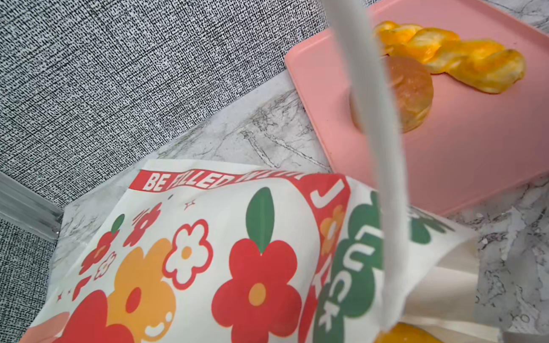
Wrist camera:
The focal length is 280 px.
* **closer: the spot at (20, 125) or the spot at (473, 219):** the spot at (473, 219)
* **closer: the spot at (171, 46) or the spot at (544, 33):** the spot at (544, 33)
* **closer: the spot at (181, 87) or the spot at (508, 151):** the spot at (508, 151)
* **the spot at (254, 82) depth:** 542 millimeters
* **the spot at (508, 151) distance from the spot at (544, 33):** 161 millimeters
